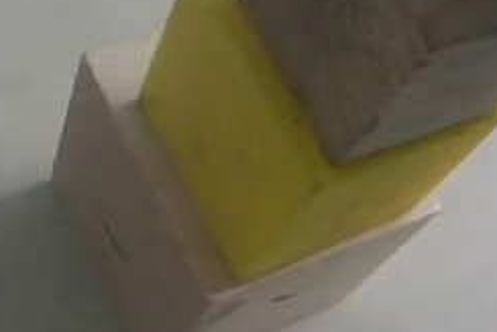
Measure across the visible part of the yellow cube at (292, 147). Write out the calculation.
Real size: about 8.0 cm
Opposite edges: (149, 68), (407, 212)
Size in pixels = sqrt((407 - 149)^2 + (212 - 68)^2) = 295 px
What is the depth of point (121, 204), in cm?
29.0
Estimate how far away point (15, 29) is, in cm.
35.8
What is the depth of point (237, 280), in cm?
26.5
